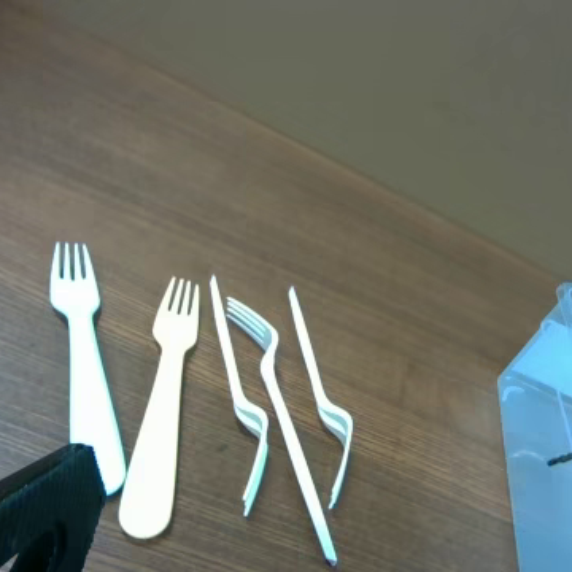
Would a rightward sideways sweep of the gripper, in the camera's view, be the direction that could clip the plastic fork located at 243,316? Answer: No
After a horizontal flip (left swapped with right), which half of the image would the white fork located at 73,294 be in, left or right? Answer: Right
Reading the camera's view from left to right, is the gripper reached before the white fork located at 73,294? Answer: No
